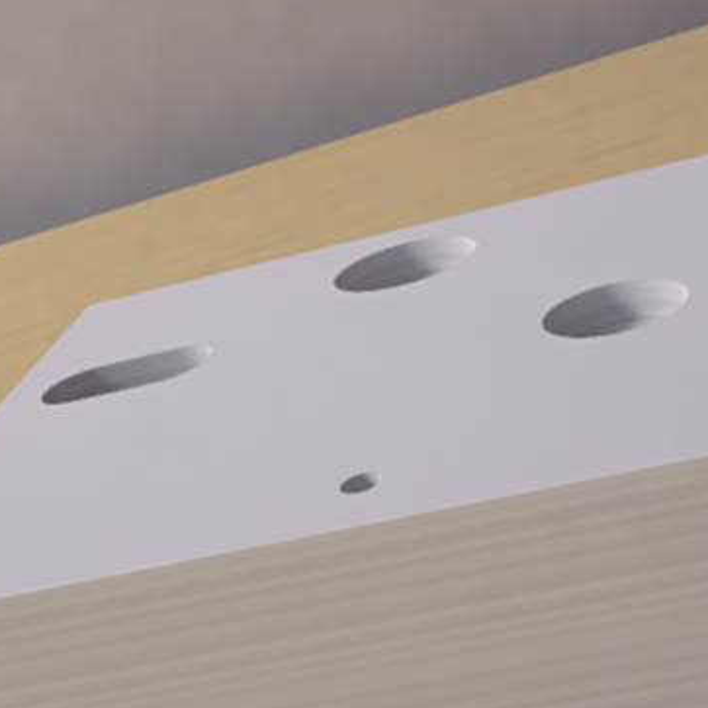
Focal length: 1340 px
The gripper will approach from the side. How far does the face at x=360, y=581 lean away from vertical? 0°.
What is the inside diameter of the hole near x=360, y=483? 0.006 m.
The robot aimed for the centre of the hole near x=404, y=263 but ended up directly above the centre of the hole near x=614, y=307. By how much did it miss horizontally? 0.070 m.
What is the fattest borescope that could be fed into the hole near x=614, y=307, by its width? 0.025 m.
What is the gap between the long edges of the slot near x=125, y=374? 0.018 m.
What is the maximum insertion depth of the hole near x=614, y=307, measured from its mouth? 0.008 m.
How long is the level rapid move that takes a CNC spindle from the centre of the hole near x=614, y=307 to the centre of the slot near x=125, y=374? 0.099 m.
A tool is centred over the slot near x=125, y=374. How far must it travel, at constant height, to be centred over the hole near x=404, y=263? 0.063 m.
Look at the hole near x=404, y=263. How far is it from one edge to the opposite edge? 0.031 m.
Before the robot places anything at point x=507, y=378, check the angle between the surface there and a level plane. 0°.
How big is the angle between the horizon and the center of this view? 19°.
